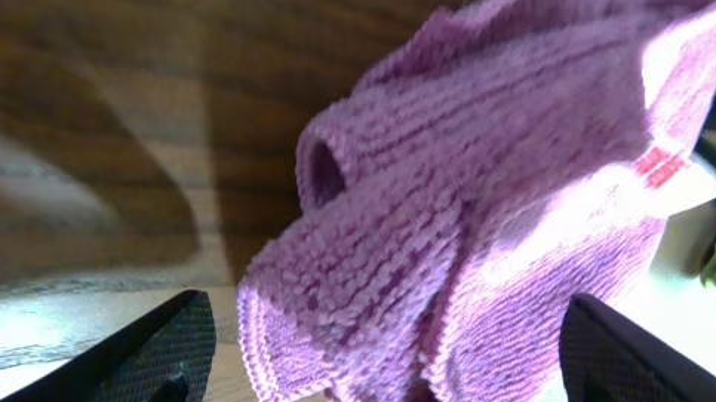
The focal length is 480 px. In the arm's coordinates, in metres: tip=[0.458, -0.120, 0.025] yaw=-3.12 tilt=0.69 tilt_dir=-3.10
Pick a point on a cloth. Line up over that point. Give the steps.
Cloth: pixel (476, 217)
Where the gripper would land: (378, 316)
Gap right in the picture ≈ 0.011 m
Gap up in the picture ≈ 0.026 m
Picture right, in the arm's axes = (cos(yaw), sin(yaw)) = (cos(-3.12), sin(-3.12)) = (-1.000, -0.022)
Picture up, in the arm's axes = (-sin(yaw), cos(yaw)) = (0.022, -1.000)
Move = gap right × picture right + gap up × picture up = 0.011 × (-1.000, -0.022) + 0.026 × (0.022, -1.000) = (-0.010, -0.026) m
Goal = tip + move = (0.458, -0.120) + (-0.010, -0.026) = (0.448, -0.146) m
Distance to move = √((-0.010)² + (-0.026)²) = 0.028 m
Already lined up (within 0.02 m)? 0.028 ≥ 0.02, so no
